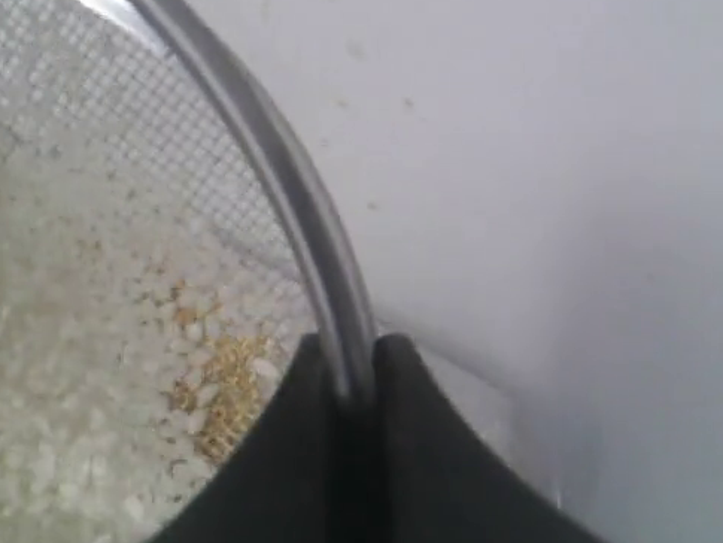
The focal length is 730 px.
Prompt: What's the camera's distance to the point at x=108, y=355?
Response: Around 12.3 cm.

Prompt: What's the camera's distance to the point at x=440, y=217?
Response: Around 18.7 cm.

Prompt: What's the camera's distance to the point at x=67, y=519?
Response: Around 12.3 cm.

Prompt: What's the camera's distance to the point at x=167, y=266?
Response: Around 12.2 cm.

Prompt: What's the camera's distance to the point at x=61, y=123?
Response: Around 12.2 cm.

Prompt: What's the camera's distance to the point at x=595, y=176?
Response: Around 18.1 cm.

